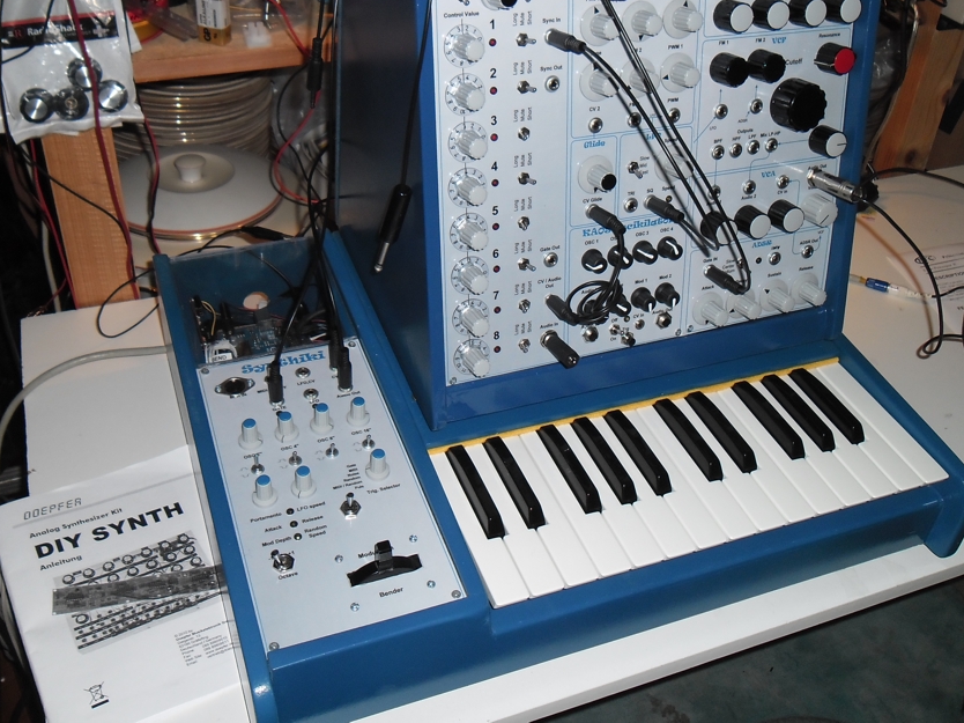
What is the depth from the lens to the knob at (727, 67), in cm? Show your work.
Edge pixels: (709, 69), (749, 69)
True size parallel to the image plane ≈ 2.8 cm
Apparent size = 749 - 709 = 40 px
Focal length ≈ 970 px
Depth = focal length × true size / apparent size = 970 × 2.8 / 40 = 67.9 cm
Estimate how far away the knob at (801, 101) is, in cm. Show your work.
Edge pixels: (769, 105), (826, 105)
True size parallel to the image plane ≈ 4.0 cm
Apparent size = 826 - 769 = 57 px
Depth = focal length × true size / apparent size = 970 × 4.0 / 57 = 68.1 cm
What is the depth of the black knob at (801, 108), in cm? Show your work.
Edge pixels: (769, 104), (826, 104)
True size parallel to the image plane ≈ 4.0 cm
Apparent size = 826 - 769 = 57 px
Depth = focal length × true size / apparent size = 970 × 4.0 / 57 = 68.1 cm
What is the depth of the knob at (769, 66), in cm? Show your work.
Edge pixels: (747, 62), (786, 62)
True size parallel to the image plane ≈ 2.7 cm
Apparent size = 786 - 747 = 39 px
Depth = focal length × true size / apparent size = 970 × 2.7 / 39 = 67.2 cm
